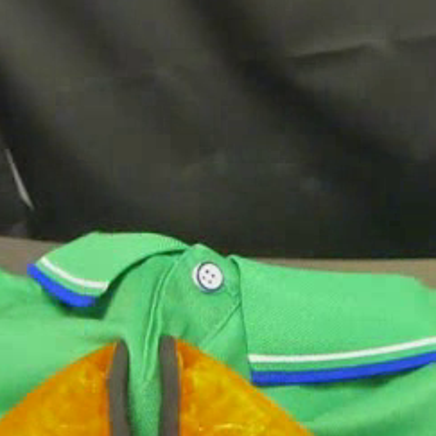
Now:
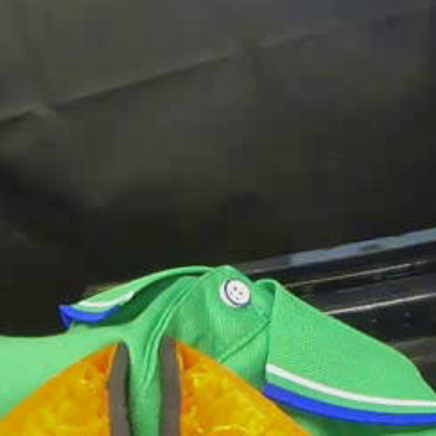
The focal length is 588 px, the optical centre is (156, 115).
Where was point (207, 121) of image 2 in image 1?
out of view
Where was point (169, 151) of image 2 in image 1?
out of view
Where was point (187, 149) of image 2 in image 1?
out of view
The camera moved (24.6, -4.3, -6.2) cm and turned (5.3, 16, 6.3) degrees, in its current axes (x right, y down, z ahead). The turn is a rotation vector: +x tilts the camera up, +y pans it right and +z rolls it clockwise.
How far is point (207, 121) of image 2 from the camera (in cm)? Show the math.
Match in image 1: out of view, so can't triangulate
Estimated depth ≈ 85.4 cm
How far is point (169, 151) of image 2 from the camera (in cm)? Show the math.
Match in image 1: out of view, so can't triangulate
Estimated depth ≈ 87.4 cm
